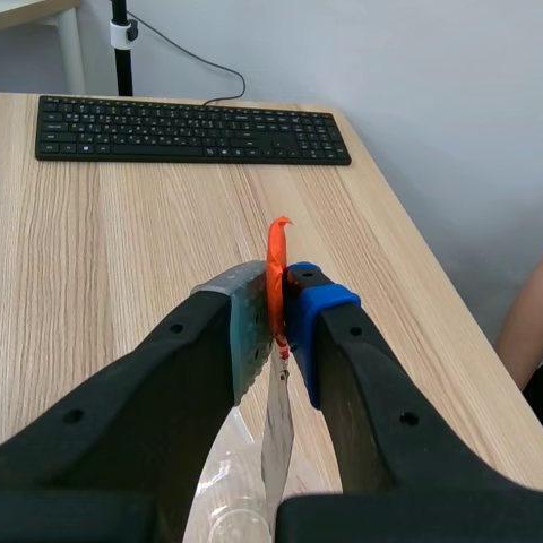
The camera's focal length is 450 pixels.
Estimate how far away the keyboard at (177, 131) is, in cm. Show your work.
Actual size: about 41.1 cm
Endpoints: (37, 128), (341, 136)
Size in the image = sqrt((341 - 37)^2 + (136 - 128)^2) = 304 px
Distance = focal length * actual size / size in the image = 450 * 41.1 / 304 = 60.8 cm
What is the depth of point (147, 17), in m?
0.79
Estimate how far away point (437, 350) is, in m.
0.49
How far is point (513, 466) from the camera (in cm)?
42.4
